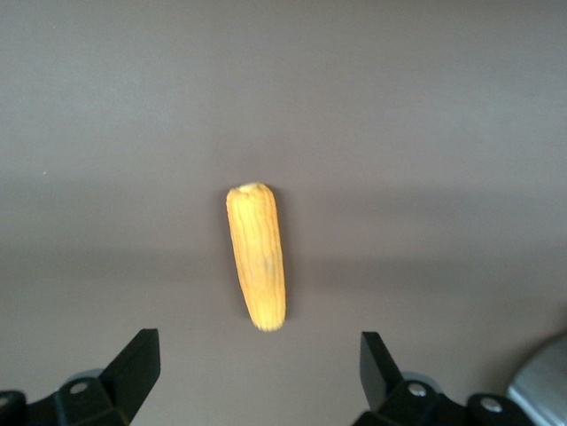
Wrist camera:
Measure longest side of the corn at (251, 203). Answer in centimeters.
~15.8 cm

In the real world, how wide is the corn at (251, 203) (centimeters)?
~4.8 cm

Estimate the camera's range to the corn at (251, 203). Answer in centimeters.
~33.1 cm

